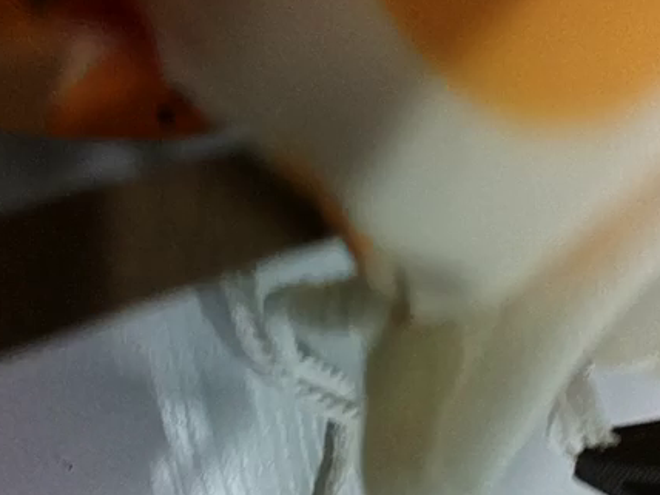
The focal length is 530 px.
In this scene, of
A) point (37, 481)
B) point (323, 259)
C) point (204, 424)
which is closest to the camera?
point (37, 481)

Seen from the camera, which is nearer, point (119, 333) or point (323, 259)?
point (119, 333)

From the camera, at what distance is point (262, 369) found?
14.1 centimetres

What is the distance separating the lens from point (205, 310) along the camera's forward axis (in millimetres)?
134

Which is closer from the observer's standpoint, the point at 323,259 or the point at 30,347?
the point at 30,347

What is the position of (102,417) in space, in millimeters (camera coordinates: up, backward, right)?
(-42, -118, -57)

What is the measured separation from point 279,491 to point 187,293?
0.062 meters

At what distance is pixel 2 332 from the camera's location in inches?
4.23

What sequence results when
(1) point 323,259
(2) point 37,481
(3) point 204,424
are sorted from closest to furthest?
(2) point 37,481 → (3) point 204,424 → (1) point 323,259

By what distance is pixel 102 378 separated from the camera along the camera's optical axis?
4.70 inches

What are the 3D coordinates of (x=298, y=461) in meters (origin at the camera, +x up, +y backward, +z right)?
(-0.062, -0.143, -0.010)

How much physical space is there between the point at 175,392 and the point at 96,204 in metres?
0.052

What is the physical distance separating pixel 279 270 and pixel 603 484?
0.390 feet

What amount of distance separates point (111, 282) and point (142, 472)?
0.162 ft

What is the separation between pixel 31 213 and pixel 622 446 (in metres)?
0.171

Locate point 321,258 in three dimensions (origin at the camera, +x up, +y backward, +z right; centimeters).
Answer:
(-0.3, -15.2, -0.2)

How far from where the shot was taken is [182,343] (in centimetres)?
13.0

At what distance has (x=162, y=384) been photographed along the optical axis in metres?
0.127

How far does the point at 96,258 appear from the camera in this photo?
0.121 meters

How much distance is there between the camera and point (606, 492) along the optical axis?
0.137 m

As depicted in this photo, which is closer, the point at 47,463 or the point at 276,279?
the point at 47,463

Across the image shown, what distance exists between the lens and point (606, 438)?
132 mm

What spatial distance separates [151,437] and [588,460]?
0.406 ft
